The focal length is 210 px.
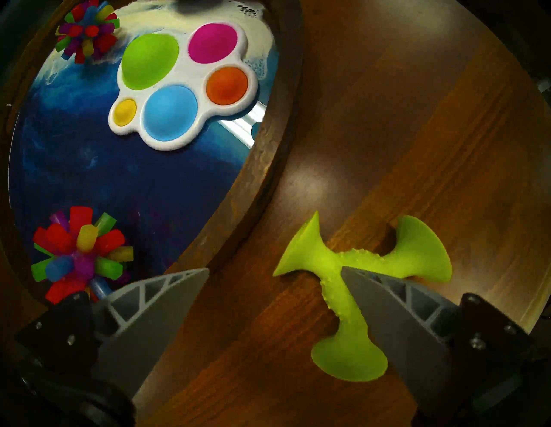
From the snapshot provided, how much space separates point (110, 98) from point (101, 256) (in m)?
0.153

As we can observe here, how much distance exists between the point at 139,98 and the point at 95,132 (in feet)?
0.202

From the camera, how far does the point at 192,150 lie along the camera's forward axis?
160 millimetres

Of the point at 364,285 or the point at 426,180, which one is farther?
the point at 426,180

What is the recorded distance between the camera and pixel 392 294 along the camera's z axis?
72 mm

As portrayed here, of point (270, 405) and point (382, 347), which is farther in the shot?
point (270, 405)

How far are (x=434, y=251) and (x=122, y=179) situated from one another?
23.4 centimetres

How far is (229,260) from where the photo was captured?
0.547ft

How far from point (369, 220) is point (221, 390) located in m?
0.193

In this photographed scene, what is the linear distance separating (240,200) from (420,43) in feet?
0.743

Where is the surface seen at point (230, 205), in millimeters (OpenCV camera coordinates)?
(-25, -5, 117)

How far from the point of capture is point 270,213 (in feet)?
0.541

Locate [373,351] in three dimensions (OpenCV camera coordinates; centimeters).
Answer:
(6.3, 8.7, 12.1)

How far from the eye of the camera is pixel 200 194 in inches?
6.22

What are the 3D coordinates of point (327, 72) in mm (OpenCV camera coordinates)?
(45, -120, 165)

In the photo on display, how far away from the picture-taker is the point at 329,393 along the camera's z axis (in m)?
0.155

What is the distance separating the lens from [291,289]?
0.161 m

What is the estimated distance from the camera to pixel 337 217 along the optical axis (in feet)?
0.525

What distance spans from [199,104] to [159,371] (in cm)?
23.9

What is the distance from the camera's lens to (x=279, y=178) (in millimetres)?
164
